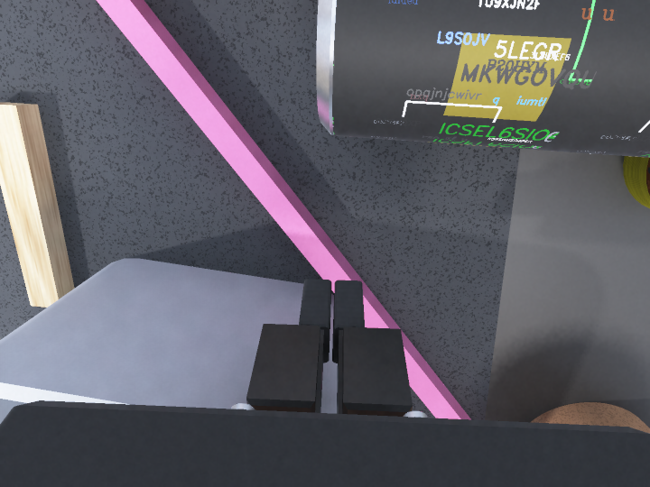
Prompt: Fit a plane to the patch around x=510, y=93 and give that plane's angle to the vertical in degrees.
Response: 60°.

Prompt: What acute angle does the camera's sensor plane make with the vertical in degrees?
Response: 68°.

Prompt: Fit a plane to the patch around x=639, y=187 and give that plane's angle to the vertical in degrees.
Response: 0°.

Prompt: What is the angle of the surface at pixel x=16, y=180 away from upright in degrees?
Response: 90°.

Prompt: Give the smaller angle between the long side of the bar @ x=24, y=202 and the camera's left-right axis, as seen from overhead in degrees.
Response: 87°.

